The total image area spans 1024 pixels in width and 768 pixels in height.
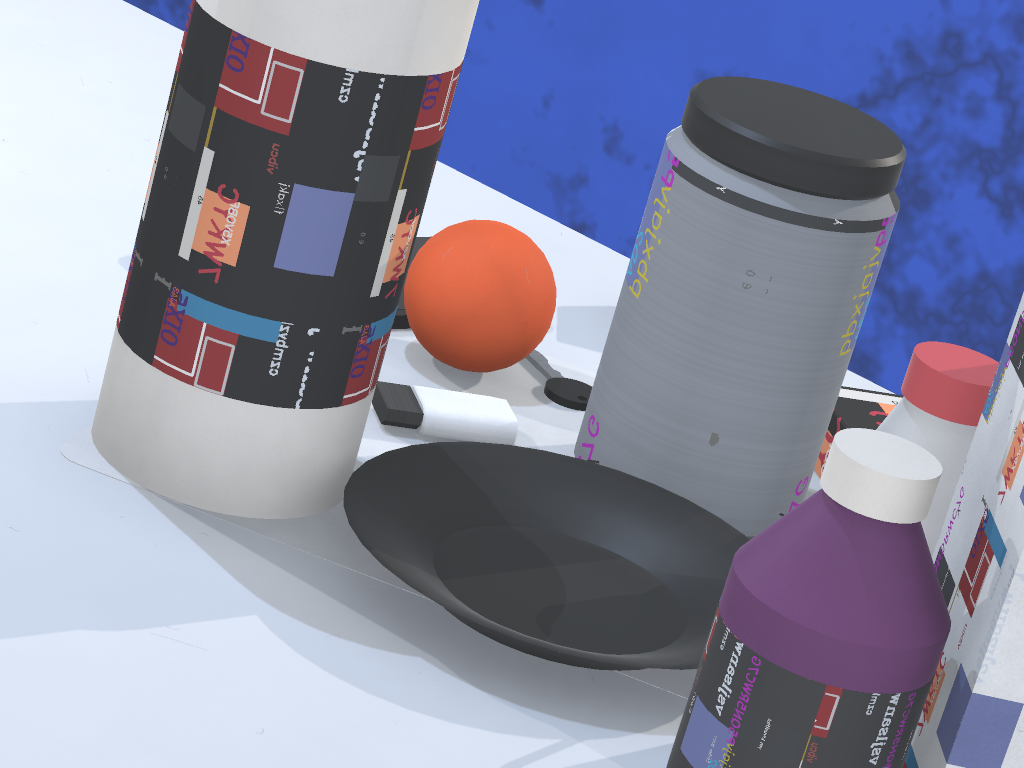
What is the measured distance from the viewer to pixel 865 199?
1.094m

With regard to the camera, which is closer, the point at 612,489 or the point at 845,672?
the point at 845,672

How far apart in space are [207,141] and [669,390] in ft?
0.632

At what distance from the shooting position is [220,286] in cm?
102.4

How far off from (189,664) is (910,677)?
0.218 meters

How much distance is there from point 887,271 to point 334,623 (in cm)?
73.0

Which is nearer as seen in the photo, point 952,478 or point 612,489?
point 952,478

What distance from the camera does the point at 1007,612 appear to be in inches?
33.84

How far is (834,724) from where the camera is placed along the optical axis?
2.834 ft

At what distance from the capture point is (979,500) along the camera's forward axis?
2.956ft

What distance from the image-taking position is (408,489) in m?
1.074

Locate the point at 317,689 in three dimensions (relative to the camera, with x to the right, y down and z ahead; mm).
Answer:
(-57, 90, 960)

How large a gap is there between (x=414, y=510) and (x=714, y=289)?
12.7 cm

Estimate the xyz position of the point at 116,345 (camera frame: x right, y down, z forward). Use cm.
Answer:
(-12.9, -1.3, 106.2)

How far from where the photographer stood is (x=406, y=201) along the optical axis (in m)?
1.032

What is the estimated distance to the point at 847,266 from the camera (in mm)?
1096
